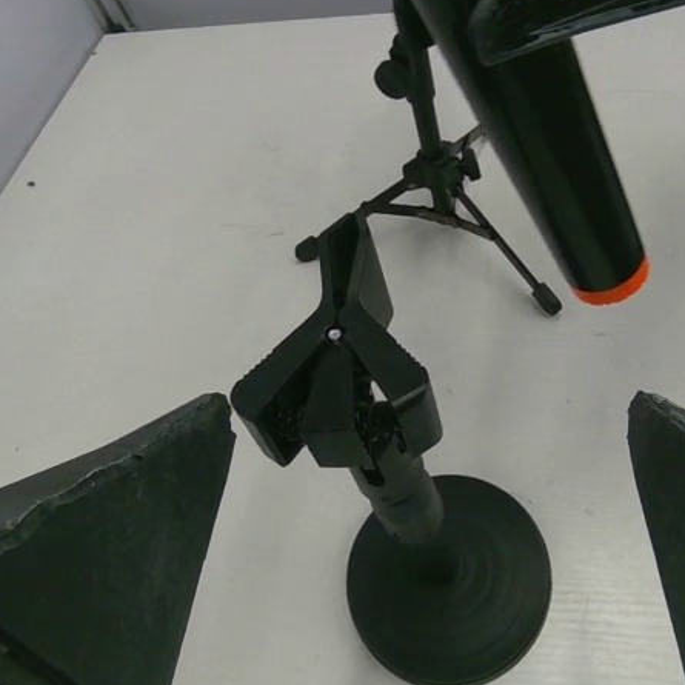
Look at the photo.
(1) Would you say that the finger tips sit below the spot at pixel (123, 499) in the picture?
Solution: no
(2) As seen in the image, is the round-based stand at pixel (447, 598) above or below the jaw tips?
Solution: below
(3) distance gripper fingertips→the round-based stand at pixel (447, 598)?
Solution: 228 mm
